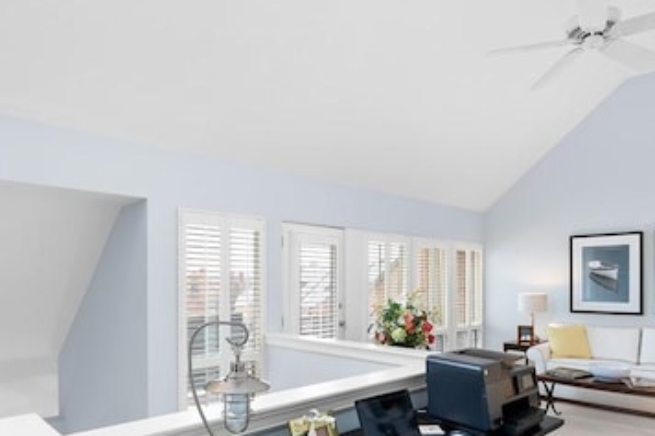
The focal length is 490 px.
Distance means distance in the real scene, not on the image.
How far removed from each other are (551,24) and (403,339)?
2.79 metres

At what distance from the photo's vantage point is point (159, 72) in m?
3.31

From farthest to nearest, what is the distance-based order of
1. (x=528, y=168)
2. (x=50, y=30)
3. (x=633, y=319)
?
1. (x=528, y=168)
2. (x=633, y=319)
3. (x=50, y=30)

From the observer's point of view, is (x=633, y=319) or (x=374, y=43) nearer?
(x=374, y=43)

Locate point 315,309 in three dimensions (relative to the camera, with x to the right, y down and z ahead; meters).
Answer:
(-0.12, 0.92, 4.76)

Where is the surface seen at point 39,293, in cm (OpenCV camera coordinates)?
(-242, 66, 417)

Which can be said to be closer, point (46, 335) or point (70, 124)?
point (70, 124)

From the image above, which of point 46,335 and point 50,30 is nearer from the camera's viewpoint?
point 50,30

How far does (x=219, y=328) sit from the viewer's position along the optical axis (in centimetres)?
395

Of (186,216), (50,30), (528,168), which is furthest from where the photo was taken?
(528,168)

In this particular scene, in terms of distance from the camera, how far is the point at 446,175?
5908mm

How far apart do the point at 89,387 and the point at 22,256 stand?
1.28 m

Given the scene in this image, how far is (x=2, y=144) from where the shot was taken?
10.3 feet

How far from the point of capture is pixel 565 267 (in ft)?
20.5

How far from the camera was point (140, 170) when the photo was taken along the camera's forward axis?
375 cm

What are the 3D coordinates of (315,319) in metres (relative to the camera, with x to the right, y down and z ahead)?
(-0.12, 1.01, 4.75)

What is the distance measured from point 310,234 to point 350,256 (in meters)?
0.58

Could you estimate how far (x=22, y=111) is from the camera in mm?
3175

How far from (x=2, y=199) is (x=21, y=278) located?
86cm

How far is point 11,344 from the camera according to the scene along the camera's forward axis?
4325 mm

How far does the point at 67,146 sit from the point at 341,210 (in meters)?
2.58

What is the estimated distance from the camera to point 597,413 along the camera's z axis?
4899 millimetres

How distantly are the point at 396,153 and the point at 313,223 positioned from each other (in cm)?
112
